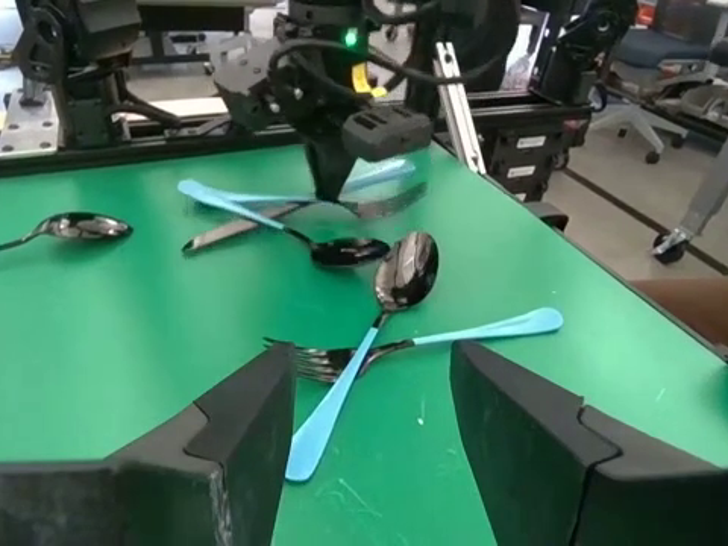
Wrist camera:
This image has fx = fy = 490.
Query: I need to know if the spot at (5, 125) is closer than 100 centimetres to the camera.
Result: yep
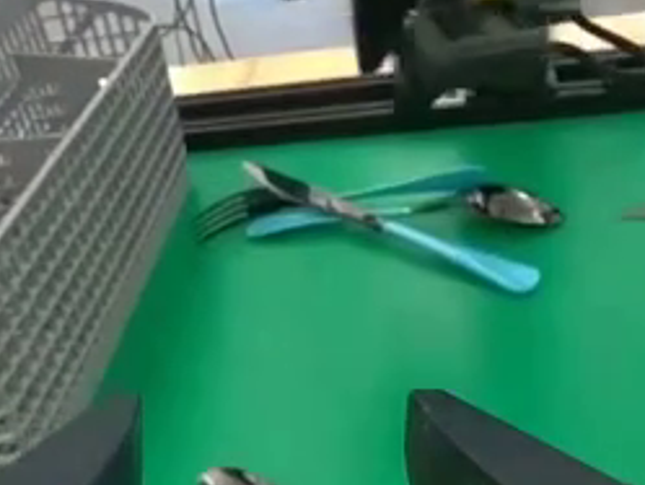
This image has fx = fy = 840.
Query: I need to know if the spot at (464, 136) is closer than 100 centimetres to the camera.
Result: yep
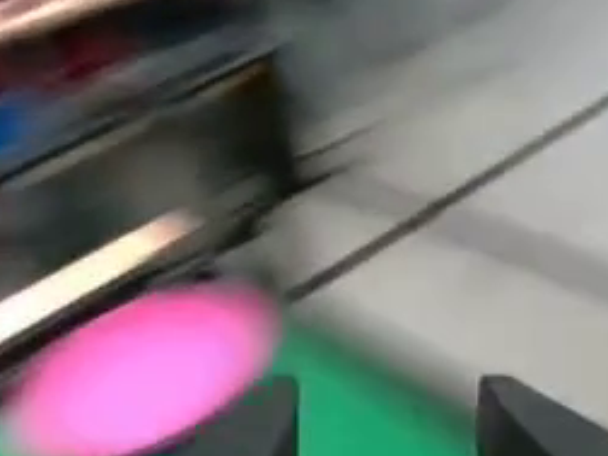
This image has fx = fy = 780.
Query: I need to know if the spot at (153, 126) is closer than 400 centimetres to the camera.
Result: yep
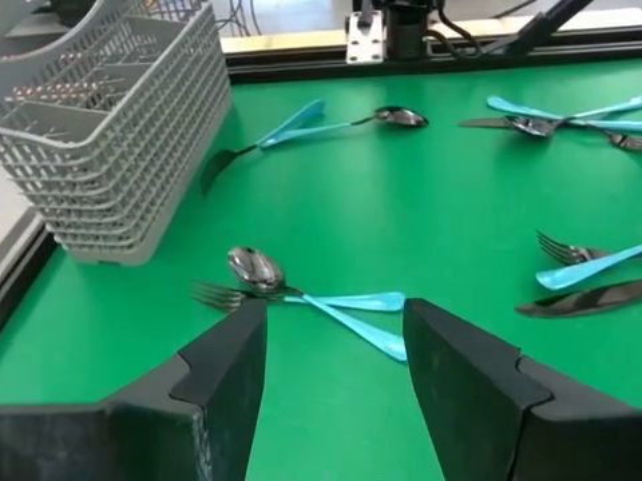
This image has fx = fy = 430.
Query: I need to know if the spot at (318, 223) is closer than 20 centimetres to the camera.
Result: nope
